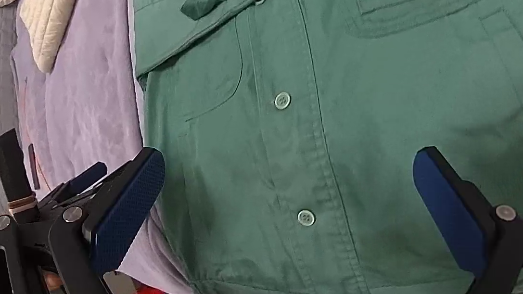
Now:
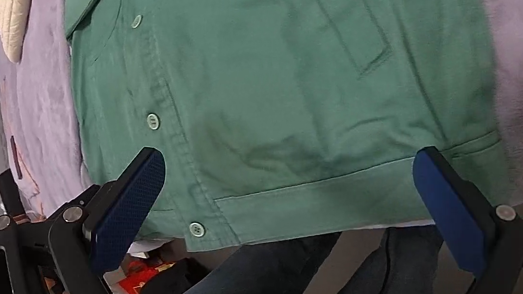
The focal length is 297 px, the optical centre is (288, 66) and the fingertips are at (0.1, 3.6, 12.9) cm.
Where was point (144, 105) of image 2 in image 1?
[296, 201]
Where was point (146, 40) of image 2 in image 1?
[310, 133]
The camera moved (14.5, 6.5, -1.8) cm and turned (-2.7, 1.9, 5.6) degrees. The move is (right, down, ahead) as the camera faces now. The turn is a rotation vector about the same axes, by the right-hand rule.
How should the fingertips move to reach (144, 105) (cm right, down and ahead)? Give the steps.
Match in image 1: (296, 201)
Lens distortion: too large to triangulate
Depth ≈ 25.7 cm
Right of the camera ≈ -13.7 cm
Down from the camera ≈ 3.7 cm
From the fingertips = (right, down, depth) - fingertips = (-13.7, 3.7, 25.7) - (0.1, 3.6, 12.9) = (-13.8, 0.1, 12.8) cm
Would the fingertips close on that exact spot? no
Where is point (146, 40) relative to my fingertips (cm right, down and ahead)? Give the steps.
Match in image 1: (310, 133)
Lens distortion: too large to triangulate
Depth ≈ 26.2 cm
Right of the camera ≈ -13.7 cm
Down from the camera ≈ -2.5 cm
From the fingertips = (right, down, depth) - fingertips = (-13.7, -2.5, 26.2) - (0.1, 3.6, 12.9) = (-13.8, -6.1, 13.3) cm
Would the fingertips close on that exact spot? no
